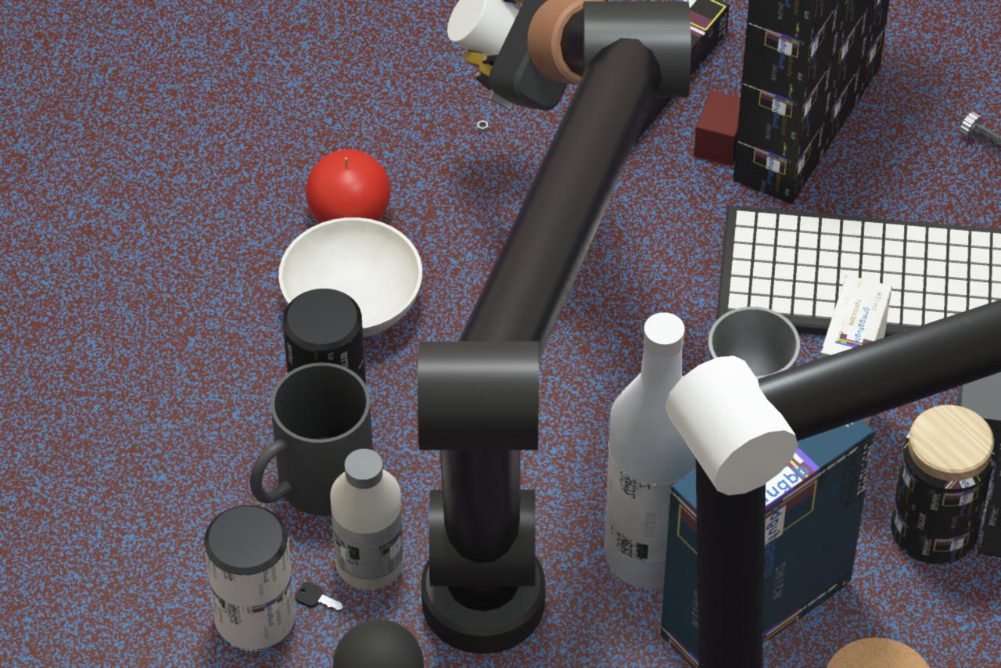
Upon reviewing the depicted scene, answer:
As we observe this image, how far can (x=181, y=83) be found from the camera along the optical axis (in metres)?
2.907

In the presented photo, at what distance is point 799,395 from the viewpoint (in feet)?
6.034

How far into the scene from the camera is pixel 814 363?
6.106ft

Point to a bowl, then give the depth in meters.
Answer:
(356, 268), 2.763 meters

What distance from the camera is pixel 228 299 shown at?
9.023 feet

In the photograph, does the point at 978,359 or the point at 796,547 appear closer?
the point at 978,359

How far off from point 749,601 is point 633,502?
0.509m

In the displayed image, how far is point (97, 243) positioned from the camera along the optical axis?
278.9 centimetres

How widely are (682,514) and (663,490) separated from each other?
0.252 feet

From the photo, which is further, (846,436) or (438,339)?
(438,339)

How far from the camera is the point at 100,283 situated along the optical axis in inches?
108.71

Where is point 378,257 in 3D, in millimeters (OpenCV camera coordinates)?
(-108, -67, 2759)

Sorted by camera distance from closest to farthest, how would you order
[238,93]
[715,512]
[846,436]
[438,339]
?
[715,512], [846,436], [438,339], [238,93]

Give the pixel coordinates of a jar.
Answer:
(942, 484)

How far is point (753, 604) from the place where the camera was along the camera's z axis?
197.5cm

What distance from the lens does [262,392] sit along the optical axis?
2.688 m

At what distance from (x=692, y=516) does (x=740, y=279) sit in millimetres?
425

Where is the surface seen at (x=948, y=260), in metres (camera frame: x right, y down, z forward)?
(0.397, -0.065, 2.756)

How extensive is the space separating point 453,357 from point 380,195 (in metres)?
0.620
